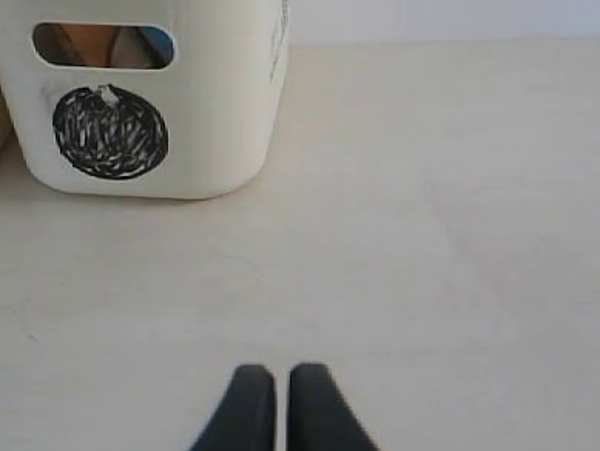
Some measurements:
Camera distance of the spot at (438, 13)? Measure in centimetres. Answer: Roughly 65.8 cm from the viewpoint.
distance from the spot at (438, 13) to the spot at (418, 130)? Measure in centimetres. Answer: I'd say 16.1 cm.
What is the range offset of the spot at (434, 138) behind the spot at (19, 84)? Measure in centimetres. Answer: by 11.2 cm
Find the depth of the spot at (227, 14). Measure in centimetres. Answer: It's about 39.9 cm away.
Looking at this photo, what's the depth of the spot at (562, 320)? Measure in centimetres. Answer: Its depth is about 38.9 cm.
What is the true 3D distance from the spot at (383, 94) to the spot at (562, 320)? Measure in centimetres. Answer: roughly 26.5 cm
What's the depth to the spot at (383, 94)? Measure in centimetres. Answer: About 59.7 cm from the camera.
Find the depth of the spot at (418, 130). Measure in centimetres. Answer: It's 55.0 cm away.
